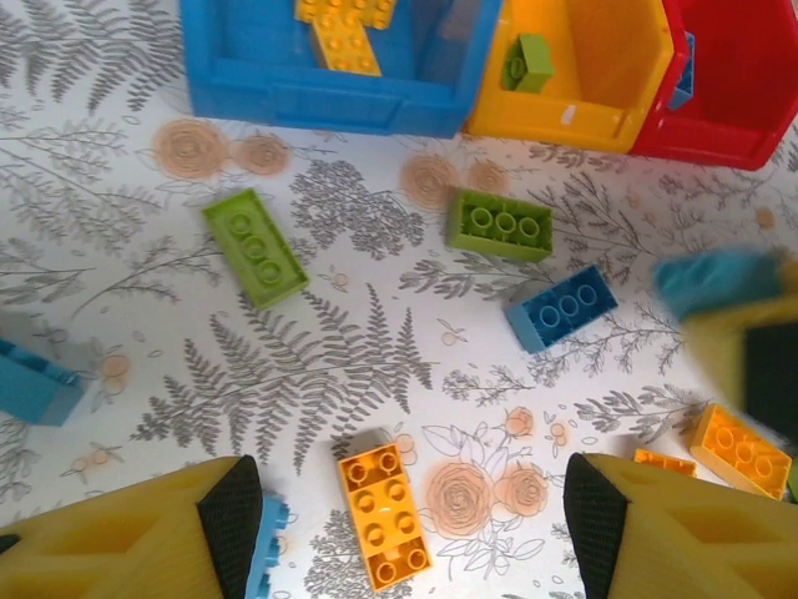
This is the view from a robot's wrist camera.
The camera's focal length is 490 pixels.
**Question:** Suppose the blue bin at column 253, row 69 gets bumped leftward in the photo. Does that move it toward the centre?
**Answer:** No.

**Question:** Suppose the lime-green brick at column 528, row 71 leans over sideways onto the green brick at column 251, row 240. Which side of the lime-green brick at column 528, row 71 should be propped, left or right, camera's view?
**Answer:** Left.

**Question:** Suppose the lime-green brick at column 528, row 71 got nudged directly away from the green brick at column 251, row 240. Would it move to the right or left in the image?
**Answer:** Right.

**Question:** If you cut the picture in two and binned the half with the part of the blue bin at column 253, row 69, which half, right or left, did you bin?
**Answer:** Left.

